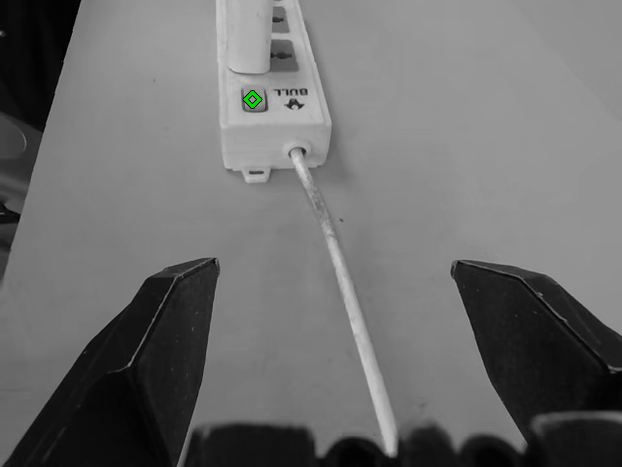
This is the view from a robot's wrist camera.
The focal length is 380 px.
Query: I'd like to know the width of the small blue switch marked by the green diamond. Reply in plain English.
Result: Edge to edge, the small blue switch marked by the green diamond spans 1.2 cm.
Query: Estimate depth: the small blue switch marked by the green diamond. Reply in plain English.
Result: The small blue switch marked by the green diamond lies at roughly 18.6 cm from the camera.
